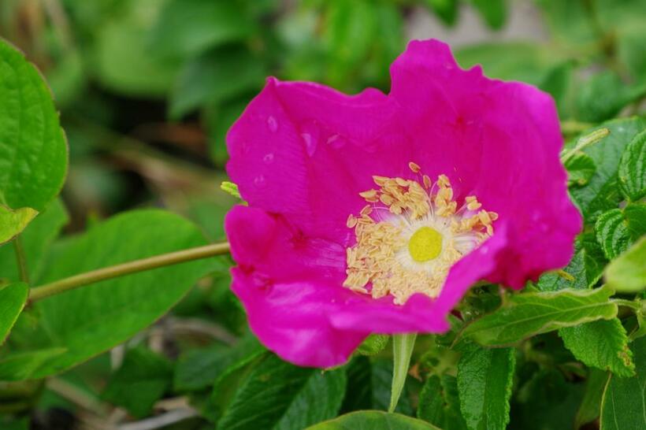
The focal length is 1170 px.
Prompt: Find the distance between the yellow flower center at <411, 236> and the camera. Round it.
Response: ~28 cm

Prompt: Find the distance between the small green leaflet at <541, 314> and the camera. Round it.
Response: ~23 cm

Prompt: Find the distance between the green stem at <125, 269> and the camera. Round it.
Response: ~27 cm

